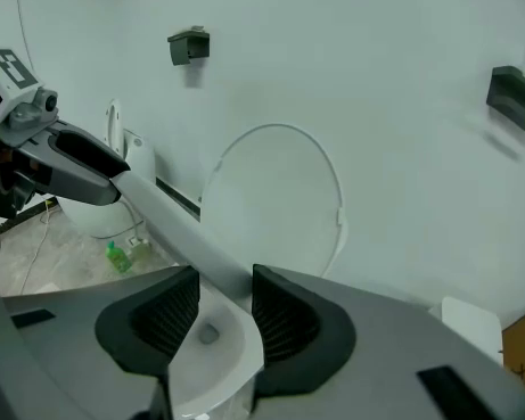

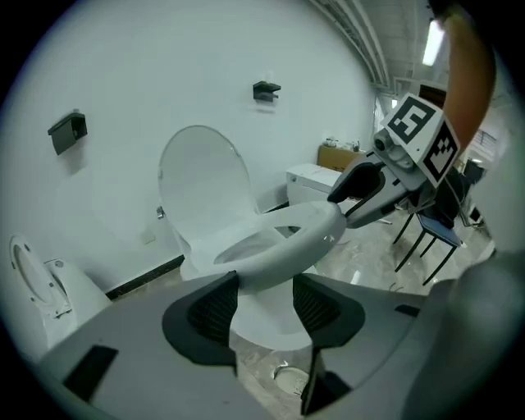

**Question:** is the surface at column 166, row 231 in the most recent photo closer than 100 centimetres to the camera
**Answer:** yes

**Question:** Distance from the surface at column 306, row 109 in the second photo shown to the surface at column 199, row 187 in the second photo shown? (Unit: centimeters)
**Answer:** ~119.8 centimetres

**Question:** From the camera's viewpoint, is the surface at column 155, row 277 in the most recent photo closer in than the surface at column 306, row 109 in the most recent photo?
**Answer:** yes

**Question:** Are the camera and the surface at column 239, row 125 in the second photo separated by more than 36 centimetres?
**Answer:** yes

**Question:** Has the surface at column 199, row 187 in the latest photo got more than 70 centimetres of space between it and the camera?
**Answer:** no

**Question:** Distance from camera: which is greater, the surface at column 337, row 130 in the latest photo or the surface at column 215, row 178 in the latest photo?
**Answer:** It would be the surface at column 337, row 130 in the latest photo.

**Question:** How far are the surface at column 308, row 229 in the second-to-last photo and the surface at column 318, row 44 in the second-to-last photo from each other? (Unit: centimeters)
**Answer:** Roughly 50.8 centimetres.

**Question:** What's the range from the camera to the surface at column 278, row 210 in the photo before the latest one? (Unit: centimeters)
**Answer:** The camera is 36.9 centimetres from the surface at column 278, row 210 in the photo before the latest one.

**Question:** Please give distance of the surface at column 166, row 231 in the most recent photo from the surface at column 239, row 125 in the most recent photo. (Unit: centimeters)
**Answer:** Just about 80.9 centimetres.

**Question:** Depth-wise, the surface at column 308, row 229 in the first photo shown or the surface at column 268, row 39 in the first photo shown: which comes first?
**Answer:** Should be the surface at column 308, row 229 in the first photo shown.

